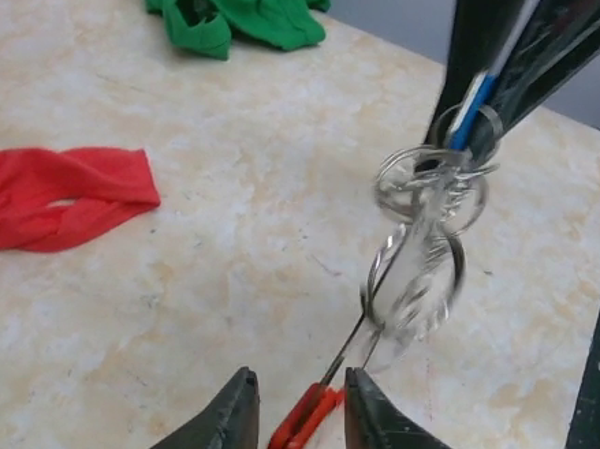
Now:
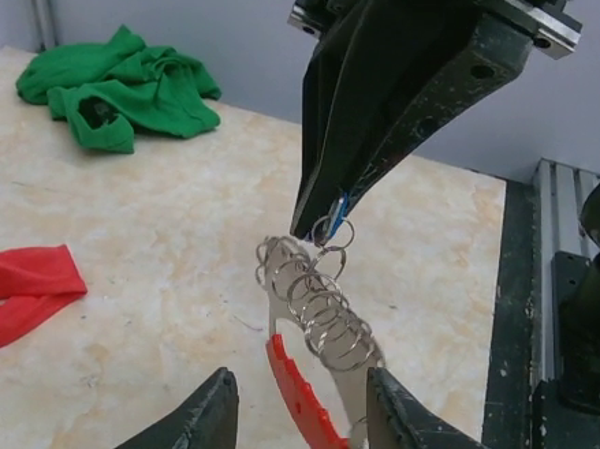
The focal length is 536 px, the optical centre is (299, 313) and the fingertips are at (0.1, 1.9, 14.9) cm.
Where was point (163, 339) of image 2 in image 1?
[232, 267]
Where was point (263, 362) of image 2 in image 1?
[336, 310]
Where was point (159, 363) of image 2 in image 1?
[225, 293]
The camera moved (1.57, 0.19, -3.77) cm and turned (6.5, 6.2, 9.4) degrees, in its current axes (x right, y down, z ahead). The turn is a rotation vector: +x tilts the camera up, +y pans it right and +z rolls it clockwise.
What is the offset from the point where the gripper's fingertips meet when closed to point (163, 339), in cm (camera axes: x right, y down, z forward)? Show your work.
Same point in image 1: (232, 267)
Lens distortion: small
Corrected for the turn = (232, 267) rotated by (-6.5, -6.2, -9.4) degrees = (171, 344)
Parallax in x = 171 - 163 = 8 px, too small to triangulate
Depth ≈ 39.8 cm
Right of the camera = (x - centre x) * depth / focal length = (163 - 299) * 39.8 / 536 = -10.1 cm
Down from the camera = (y - centre y) * depth / focal length = (339 - 313) * 39.8 / 536 = 1.9 cm
From the fingertips = (right, down, depth) - fingertips = (-10.1, 1.9, 39.8) - (0.1, 1.9, 14.9) = (-10.2, 0.0, 24.9) cm
Between the fingers? no
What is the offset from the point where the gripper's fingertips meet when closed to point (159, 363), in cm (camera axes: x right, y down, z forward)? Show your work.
Same point in image 1: (225, 293)
Lens distortion: small
Corrected for the turn = (225, 293) rotated by (-6.5, -6.2, -9.4) degrees = (167, 371)
Parallax in x = 167 - 159 = 8 px, too small to triangulate
Depth ≈ 38.2 cm
Right of the camera = (x - centre x) * depth / focal length = (159 - 299) * 38.2 / 536 = -10.0 cm
Down from the camera = (y - centre y) * depth / focal length = (363 - 313) * 38.2 / 536 = 3.6 cm
From the fingertips = (right, down, depth) - fingertips = (-10.0, 3.6, 38.2) - (0.1, 1.9, 14.9) = (-10.1, 1.7, 23.3) cm
Between the fingers? no
